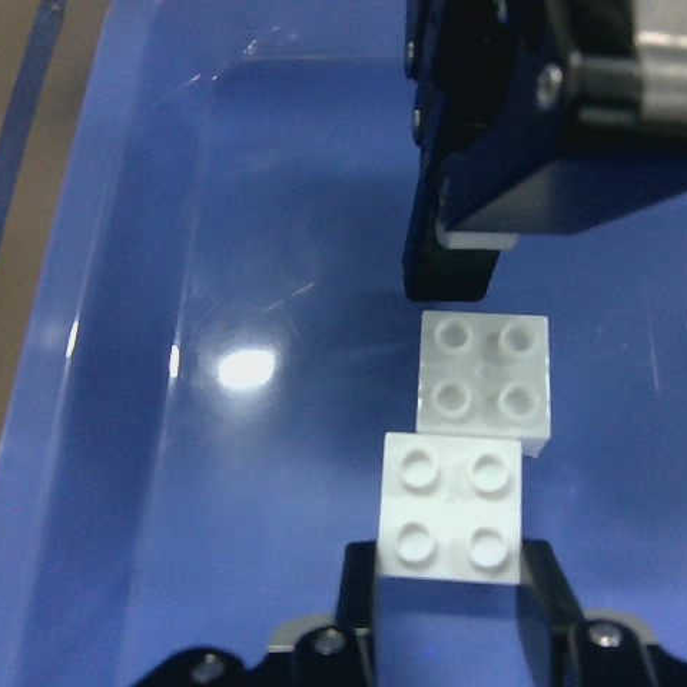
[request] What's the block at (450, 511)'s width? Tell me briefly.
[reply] About 31 millimeters.
